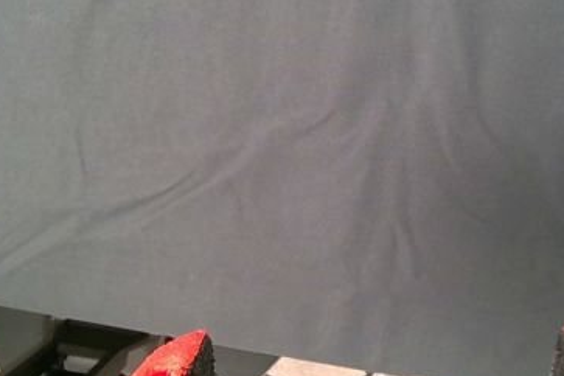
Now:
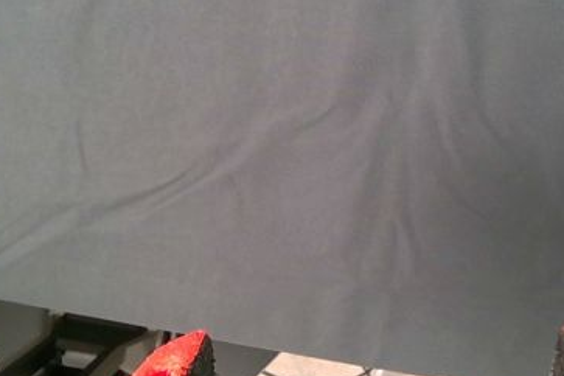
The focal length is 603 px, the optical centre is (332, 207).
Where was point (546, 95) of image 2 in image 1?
[544, 99]
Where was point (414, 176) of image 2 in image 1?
[413, 180]
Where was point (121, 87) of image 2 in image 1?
[121, 94]
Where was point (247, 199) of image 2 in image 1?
[247, 205]
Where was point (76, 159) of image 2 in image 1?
[77, 166]
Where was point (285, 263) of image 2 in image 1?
[285, 268]
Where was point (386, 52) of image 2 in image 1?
[384, 57]
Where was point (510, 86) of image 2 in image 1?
[508, 90]
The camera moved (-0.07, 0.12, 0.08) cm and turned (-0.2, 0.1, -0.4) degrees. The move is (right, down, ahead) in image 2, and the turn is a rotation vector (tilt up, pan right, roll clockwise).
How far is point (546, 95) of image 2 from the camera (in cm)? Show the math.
In image 1: (544, 99)
Lens distortion: small
With the camera's turn undone = (544, 99) rotated by (0.2, -0.1, 0.4) degrees = (544, 98)
Shift in y = 98 - 95 = 3 px, too small to triangulate
Estimated depth ≈ 27.7 cm
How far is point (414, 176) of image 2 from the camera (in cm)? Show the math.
In image 1: (413, 180)
Lens distortion: small
With the camera's turn undone = (413, 180) rotated by (0.2, -0.1, 0.4) degrees = (412, 178)
Shift in x = 412 - 414 = -2 px, too small to triangulate
Estimated depth ≈ 29.4 cm
